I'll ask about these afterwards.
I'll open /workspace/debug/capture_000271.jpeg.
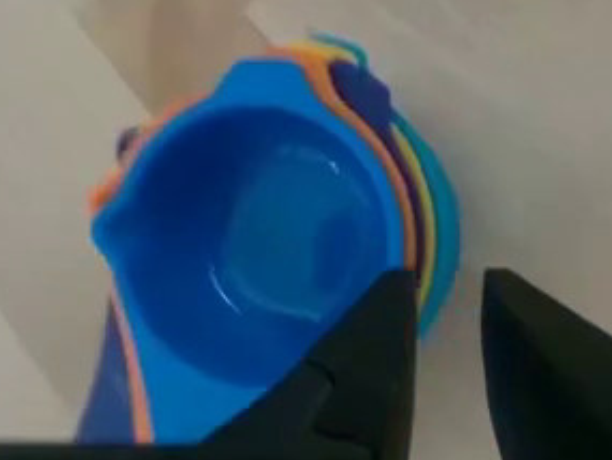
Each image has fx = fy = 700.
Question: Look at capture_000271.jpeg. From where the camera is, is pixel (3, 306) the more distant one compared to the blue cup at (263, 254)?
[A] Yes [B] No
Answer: [A]

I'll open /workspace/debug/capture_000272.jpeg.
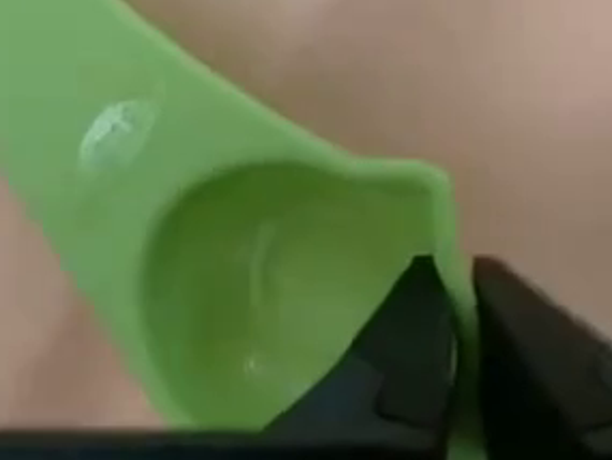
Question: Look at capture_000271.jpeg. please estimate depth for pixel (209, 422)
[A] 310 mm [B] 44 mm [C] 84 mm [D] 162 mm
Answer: [D]

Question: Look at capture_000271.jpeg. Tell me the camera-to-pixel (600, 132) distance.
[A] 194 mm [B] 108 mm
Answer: [A]

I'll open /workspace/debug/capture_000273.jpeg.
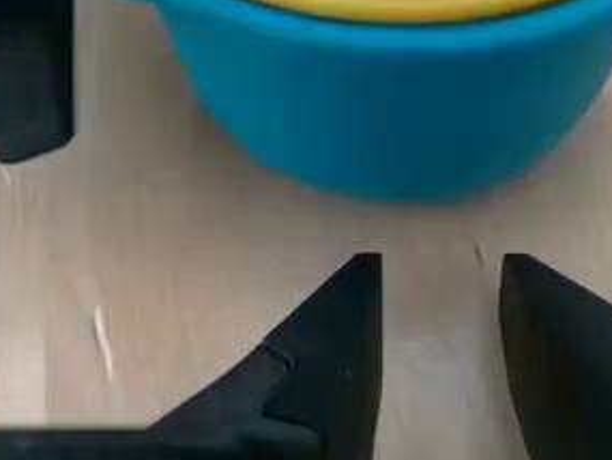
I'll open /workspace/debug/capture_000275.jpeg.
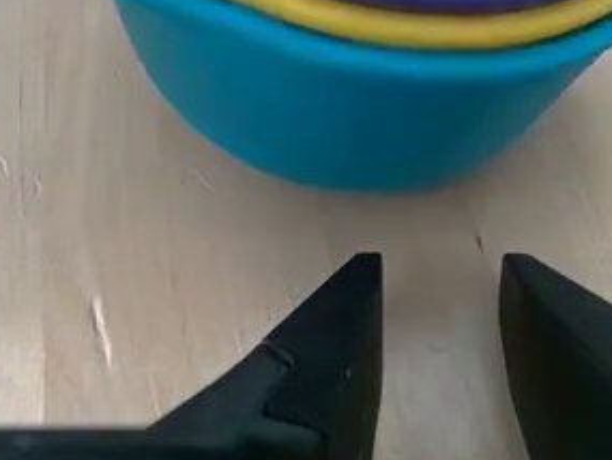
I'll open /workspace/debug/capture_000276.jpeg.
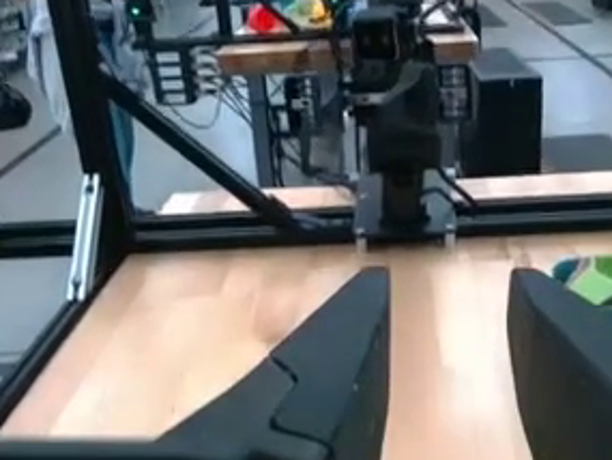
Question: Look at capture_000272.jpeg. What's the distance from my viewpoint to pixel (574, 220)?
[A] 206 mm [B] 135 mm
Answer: [B]

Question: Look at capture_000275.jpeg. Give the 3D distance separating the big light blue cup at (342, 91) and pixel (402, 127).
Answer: 12 mm.

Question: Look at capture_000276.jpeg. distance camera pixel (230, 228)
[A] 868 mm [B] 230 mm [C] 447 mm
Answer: [A]

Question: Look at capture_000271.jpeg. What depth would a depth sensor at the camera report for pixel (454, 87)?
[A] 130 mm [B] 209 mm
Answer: [B]

